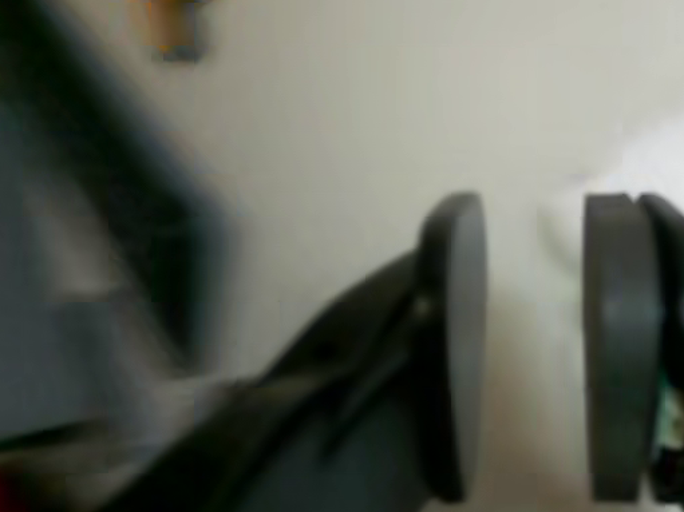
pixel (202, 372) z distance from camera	50.7 centimetres.
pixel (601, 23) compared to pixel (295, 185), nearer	Pixel (601, 23).
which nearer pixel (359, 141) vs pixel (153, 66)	Pixel (359, 141).
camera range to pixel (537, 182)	25.5 centimetres.
